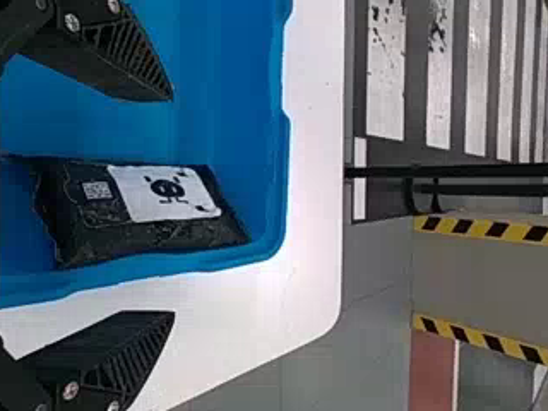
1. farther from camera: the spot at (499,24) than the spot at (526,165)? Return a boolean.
True
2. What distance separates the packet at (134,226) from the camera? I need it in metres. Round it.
0.24 m
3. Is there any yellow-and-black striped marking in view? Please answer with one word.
Yes
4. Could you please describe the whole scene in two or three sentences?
A black packet with a white label lies in a blue bin on a white surface, with the black fingers of a gripper at the left edge of the view. To the right, beyond the white surface, there is a grey floor, a black bar and some yellow-and-black striped edging.
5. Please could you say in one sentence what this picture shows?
The picture shows a gripper's black fingers near a blue bin that holds a black packet with a white label.
